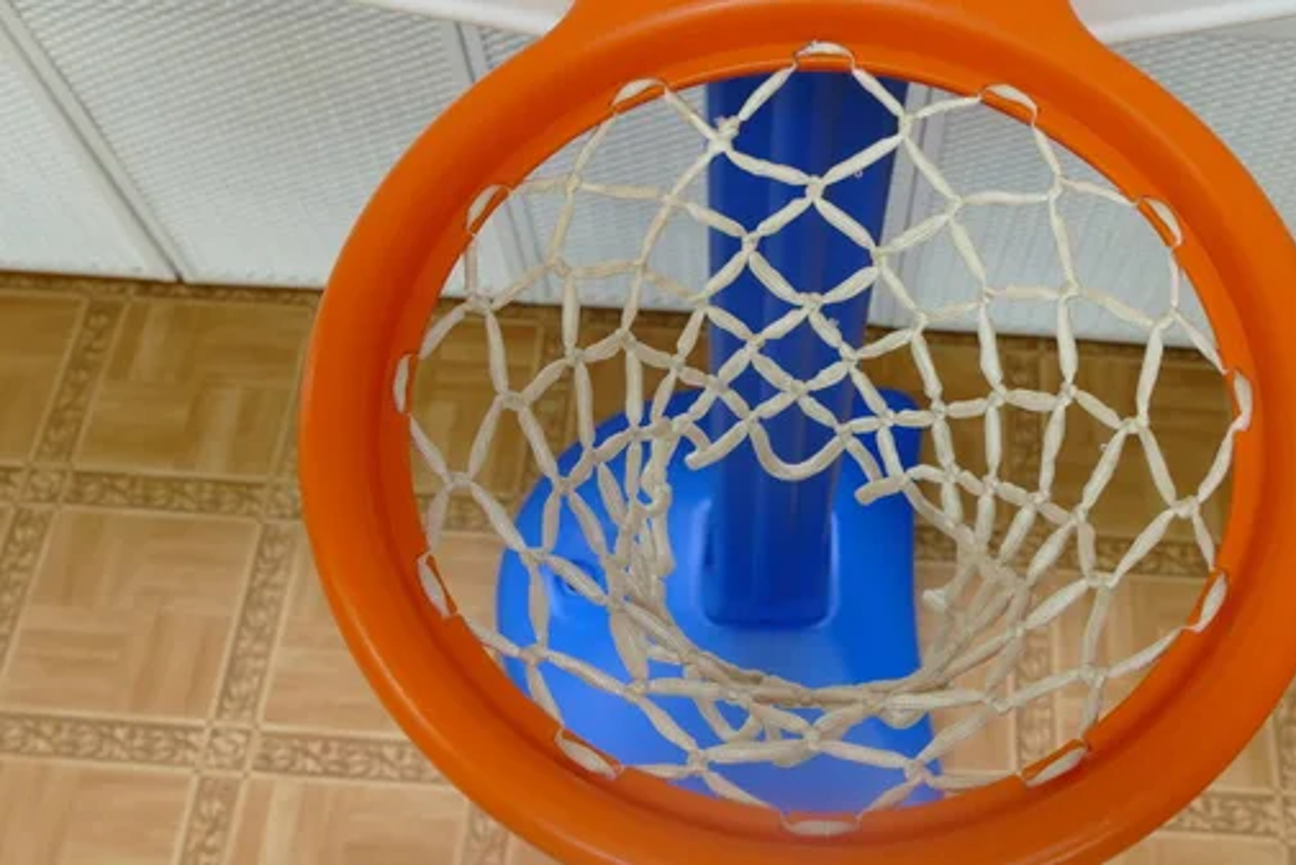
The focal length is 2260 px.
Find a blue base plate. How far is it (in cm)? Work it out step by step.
Location: (786, 653)
Edge pixels: (499, 591), (914, 658)
Size in pixels = sqrt((914 - 499)^2 + (658 - 591)^2) = 420 px
Actual size: about 42.0 cm
Distance from the camera = focal length * actual size / size in pixels = 2260 * 42.0 / 420 = 226.0 cm
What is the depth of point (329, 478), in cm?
159.6
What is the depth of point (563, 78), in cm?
162.6
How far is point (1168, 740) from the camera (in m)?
1.598
